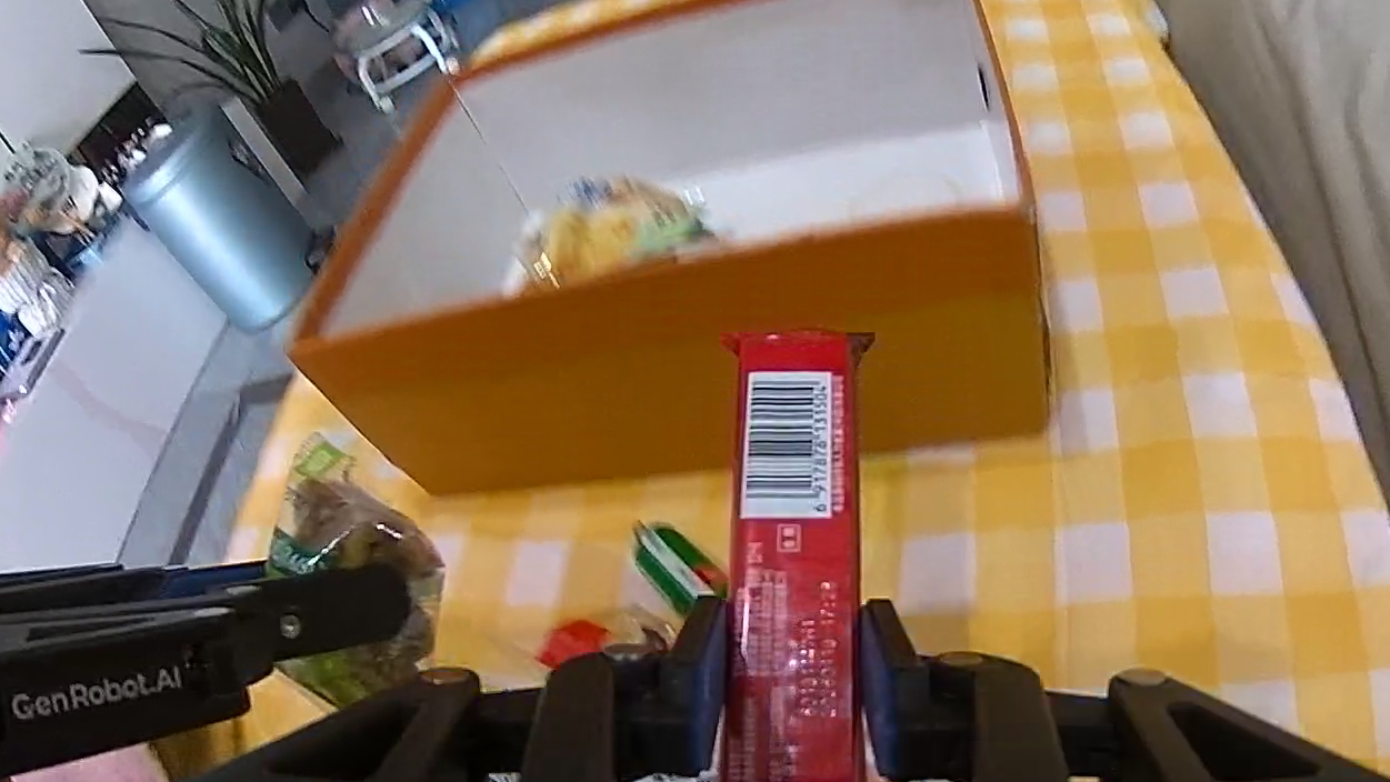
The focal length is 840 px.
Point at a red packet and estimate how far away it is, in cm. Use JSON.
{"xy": [793, 720], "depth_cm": 12.9}
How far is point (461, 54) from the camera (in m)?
1.883
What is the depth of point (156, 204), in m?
1.096
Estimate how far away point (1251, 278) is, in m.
0.327
